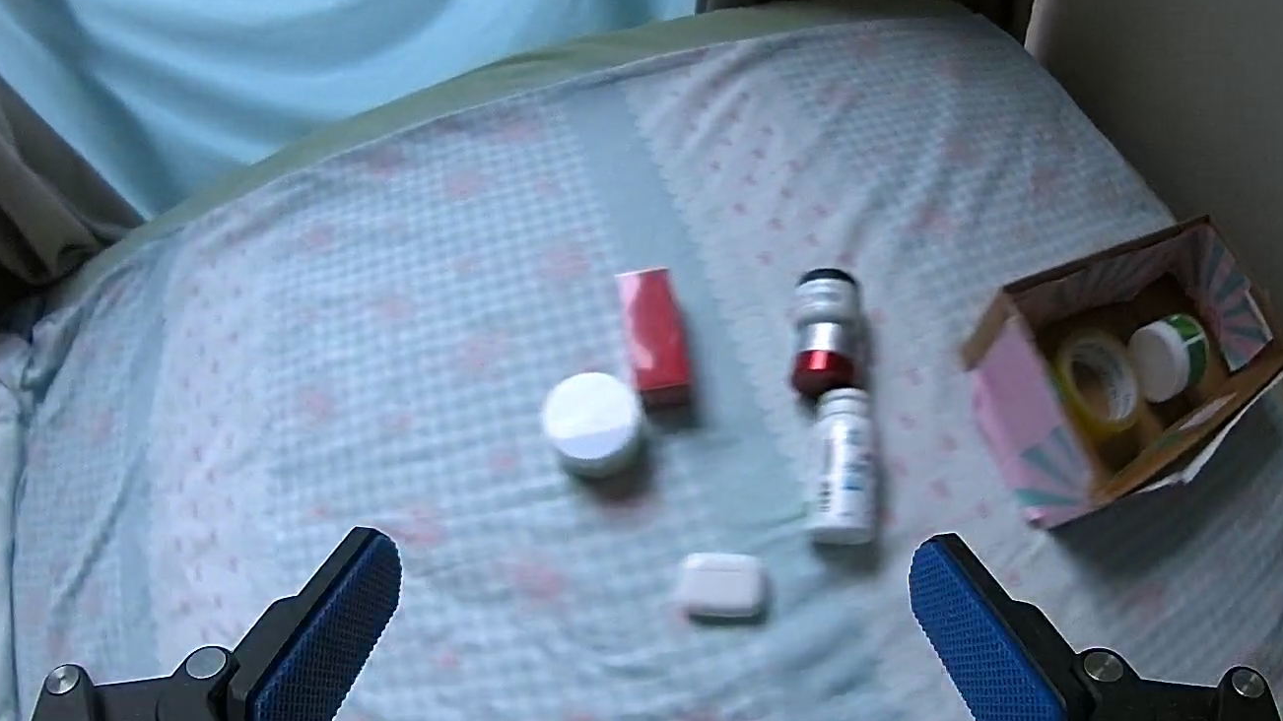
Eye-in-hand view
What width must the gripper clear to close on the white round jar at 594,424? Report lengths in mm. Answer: 70 mm.
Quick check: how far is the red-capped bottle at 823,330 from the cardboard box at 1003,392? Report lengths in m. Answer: 0.149 m.
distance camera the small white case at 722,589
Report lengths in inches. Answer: 15.2 in.
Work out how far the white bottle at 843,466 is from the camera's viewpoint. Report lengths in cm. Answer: 39.3 cm.
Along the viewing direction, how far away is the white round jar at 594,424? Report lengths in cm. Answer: 42.5 cm.
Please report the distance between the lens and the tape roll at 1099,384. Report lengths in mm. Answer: 437 mm.
